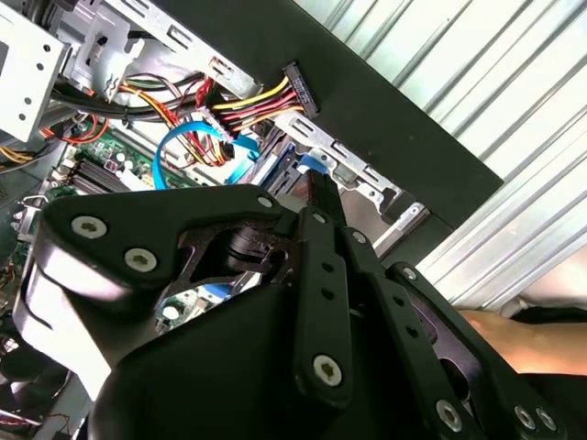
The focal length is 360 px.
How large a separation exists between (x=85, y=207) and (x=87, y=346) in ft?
0.093

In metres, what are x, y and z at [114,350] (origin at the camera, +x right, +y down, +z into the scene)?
(-0.033, 0.024, 0.066)

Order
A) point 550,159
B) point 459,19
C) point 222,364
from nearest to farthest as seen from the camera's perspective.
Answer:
point 222,364 < point 459,19 < point 550,159

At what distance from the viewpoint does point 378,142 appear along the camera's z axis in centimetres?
18.1

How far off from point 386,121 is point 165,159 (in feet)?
0.831

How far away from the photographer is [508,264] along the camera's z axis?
42.7 cm

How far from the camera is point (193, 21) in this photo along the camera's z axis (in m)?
0.156

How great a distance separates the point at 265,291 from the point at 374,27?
299 mm

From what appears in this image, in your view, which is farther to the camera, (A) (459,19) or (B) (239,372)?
(A) (459,19)

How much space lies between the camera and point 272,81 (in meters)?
0.167

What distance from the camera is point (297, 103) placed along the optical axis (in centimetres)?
16.3

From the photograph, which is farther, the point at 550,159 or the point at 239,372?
the point at 550,159

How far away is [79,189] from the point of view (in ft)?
1.186

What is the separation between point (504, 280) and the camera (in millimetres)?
438

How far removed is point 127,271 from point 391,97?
5.68 inches

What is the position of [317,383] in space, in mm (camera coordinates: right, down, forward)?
(4, 28, 61)

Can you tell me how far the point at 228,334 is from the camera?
0.071 m

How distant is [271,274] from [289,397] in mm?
56

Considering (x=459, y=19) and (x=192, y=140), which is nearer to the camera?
(x=192, y=140)

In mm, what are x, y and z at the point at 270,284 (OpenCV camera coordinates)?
(-6, 17, 91)

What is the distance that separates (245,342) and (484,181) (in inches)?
6.59

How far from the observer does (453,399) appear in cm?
7.1

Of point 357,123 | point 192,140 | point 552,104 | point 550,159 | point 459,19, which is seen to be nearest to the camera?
point 357,123
